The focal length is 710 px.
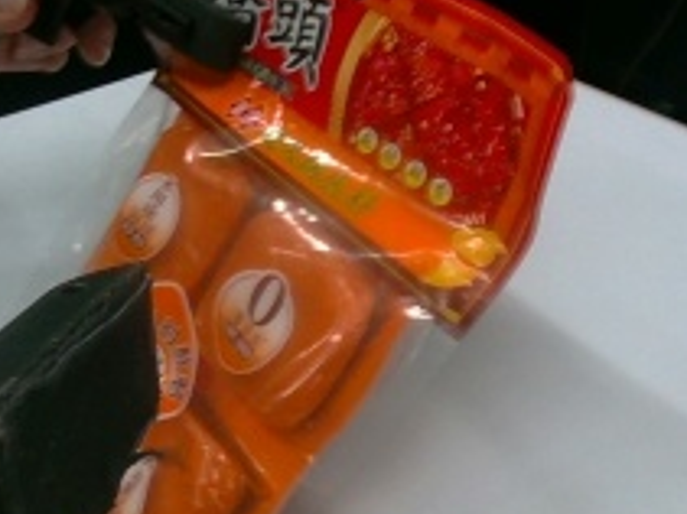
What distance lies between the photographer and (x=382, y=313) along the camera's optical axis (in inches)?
8.89

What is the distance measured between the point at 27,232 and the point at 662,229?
37.3 centimetres

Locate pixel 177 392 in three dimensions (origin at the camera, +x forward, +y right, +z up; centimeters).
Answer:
(24.9, -5.8, -4.7)

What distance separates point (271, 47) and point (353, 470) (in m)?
0.168

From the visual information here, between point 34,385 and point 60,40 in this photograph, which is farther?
point 60,40

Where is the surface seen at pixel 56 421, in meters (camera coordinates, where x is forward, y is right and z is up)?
(0.071, -0.028, -0.016)

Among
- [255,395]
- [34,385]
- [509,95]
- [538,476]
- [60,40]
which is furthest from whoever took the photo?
[60,40]

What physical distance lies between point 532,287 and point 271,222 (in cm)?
17.4

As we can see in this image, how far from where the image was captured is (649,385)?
12.21 inches

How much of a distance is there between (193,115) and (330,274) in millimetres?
87

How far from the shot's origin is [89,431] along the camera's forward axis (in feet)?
0.251

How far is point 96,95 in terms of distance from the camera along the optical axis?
0.573 metres

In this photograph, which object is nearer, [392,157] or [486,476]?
[392,157]

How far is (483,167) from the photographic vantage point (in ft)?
0.735

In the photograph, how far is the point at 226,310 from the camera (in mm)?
248

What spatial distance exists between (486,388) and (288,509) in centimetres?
10.3

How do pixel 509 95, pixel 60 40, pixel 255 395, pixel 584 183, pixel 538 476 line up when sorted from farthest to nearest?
pixel 584 183
pixel 60 40
pixel 538 476
pixel 255 395
pixel 509 95

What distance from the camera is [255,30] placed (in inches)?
10.26

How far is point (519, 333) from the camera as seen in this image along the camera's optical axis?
1.122 ft

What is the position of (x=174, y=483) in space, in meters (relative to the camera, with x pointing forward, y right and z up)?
(0.242, -0.057, -0.077)

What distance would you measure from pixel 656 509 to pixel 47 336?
0.257 m

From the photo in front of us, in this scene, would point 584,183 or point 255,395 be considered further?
point 584,183

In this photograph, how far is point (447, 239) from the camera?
227 millimetres
